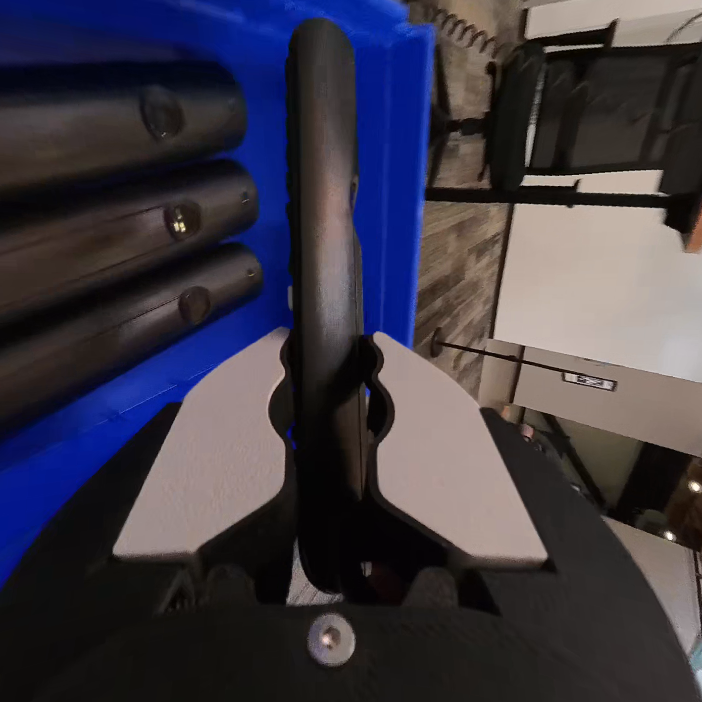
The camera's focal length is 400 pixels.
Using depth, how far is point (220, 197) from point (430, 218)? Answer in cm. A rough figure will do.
248
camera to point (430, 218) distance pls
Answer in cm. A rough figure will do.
252
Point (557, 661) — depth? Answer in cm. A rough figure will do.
5
